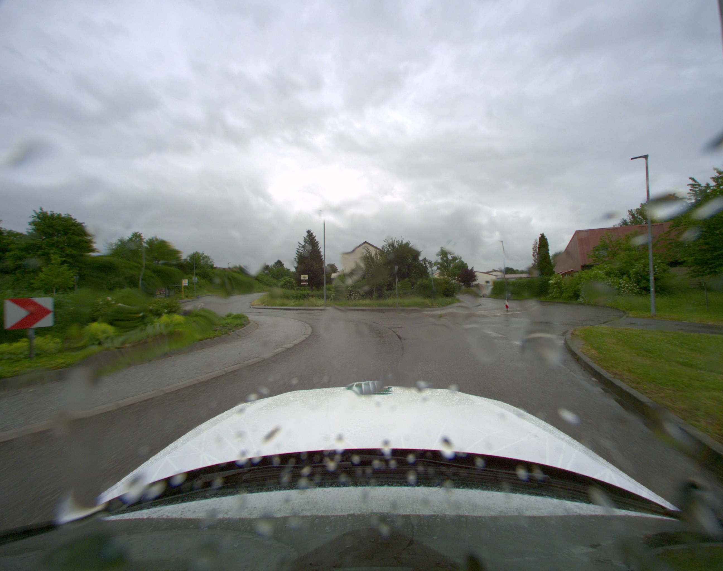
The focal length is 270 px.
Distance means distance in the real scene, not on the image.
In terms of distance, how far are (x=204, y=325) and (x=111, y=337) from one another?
163 inches

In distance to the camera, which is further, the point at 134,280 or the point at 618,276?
the point at 134,280

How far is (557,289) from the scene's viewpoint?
2797cm

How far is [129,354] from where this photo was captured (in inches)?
207

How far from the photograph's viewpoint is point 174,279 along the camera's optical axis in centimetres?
4851

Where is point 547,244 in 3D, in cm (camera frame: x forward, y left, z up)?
(3127, -2090, 455)

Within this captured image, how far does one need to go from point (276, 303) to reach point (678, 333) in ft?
89.3

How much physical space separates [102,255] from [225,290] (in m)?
27.9

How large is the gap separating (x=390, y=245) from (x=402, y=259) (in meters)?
2.42

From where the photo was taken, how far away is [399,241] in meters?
34.2

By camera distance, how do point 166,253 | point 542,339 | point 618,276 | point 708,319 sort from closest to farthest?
point 542,339, point 708,319, point 618,276, point 166,253

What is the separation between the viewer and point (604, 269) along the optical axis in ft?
76.3

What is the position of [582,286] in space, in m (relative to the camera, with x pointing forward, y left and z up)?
(24.52, -19.55, -0.24)

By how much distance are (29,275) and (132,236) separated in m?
12.9

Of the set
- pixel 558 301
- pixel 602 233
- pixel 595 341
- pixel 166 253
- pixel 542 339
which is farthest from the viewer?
pixel 166 253

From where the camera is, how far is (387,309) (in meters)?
20.5

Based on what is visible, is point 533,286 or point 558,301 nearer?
point 558,301

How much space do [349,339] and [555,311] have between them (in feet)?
50.8

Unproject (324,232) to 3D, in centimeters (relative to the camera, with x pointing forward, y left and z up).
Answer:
(2333, 361, 439)

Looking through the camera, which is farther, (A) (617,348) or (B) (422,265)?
(B) (422,265)

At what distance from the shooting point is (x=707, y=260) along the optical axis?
617 inches

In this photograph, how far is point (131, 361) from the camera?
514 centimetres

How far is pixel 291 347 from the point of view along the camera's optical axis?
668 cm
